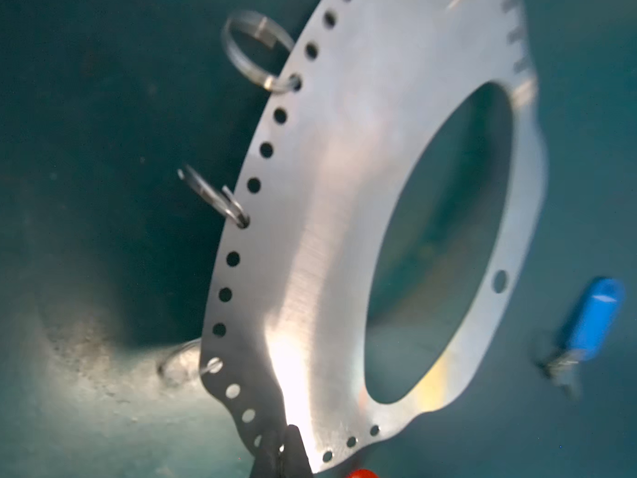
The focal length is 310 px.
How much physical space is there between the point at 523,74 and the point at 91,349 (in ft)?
0.594

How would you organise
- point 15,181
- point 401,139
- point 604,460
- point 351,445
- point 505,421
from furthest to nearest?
point 604,460
point 505,421
point 351,445
point 401,139
point 15,181

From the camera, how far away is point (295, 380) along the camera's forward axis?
0.113 meters

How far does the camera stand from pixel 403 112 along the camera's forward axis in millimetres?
112

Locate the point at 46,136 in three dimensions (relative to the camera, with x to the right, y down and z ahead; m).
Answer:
(-0.070, -0.025, 0.073)

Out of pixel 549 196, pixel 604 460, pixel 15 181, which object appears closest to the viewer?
pixel 15 181

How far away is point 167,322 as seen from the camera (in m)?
0.097

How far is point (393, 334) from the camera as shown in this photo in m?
0.142

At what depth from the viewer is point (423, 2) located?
0.349 ft

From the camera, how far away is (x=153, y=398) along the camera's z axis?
0.101 meters

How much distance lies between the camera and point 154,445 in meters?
0.105

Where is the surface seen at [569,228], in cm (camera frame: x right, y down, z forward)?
(12.4, -0.4, 17.5)

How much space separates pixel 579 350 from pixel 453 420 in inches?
3.50

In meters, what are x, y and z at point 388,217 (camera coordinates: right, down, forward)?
(0.025, -0.007, 0.122)

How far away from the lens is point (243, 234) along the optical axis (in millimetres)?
94

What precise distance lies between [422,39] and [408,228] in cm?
5.9

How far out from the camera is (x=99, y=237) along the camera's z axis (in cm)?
8.3

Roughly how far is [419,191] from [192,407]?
11.7 centimetres

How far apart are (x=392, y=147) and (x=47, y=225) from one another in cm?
10.9

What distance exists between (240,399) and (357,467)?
94 mm

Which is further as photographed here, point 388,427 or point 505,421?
point 505,421

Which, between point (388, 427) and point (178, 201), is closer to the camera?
point (178, 201)
